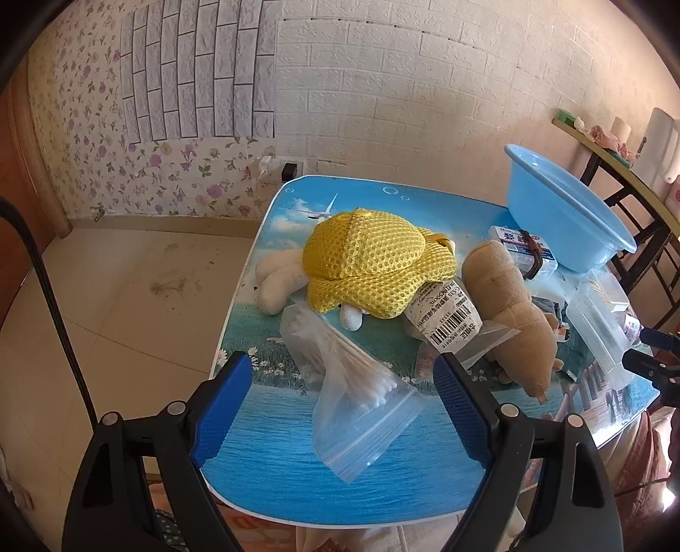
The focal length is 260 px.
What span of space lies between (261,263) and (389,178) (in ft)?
2.399

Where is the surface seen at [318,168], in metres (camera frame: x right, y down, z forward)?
(-0.074, -0.376, 0.795)

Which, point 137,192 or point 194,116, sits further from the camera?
point 137,192

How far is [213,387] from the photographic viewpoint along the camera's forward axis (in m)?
0.081

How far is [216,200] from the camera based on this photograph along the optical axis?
909 mm

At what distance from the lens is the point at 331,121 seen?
2.197 ft

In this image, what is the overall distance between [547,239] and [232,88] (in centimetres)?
86.9

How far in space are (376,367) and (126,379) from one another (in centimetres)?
88.5

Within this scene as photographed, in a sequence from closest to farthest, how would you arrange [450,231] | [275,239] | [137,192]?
[275,239] < [450,231] < [137,192]

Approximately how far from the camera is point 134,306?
762mm

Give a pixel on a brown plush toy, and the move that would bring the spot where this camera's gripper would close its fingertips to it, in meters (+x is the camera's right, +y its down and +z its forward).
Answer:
[510, 310], offset (0.112, -0.017, 0.015)

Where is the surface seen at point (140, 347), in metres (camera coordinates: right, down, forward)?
(-0.681, 0.216, 0.669)

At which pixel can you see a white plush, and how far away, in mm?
(279,280), 167 mm

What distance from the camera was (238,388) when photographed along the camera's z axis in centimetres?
9.5

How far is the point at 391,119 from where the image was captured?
64.8 cm

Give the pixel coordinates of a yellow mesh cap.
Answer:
(374, 268)

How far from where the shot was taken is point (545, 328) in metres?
0.127

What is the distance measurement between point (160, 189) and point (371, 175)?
87.5 cm

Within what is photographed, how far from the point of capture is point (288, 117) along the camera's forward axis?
664mm

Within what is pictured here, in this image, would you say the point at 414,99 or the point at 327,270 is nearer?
the point at 327,270
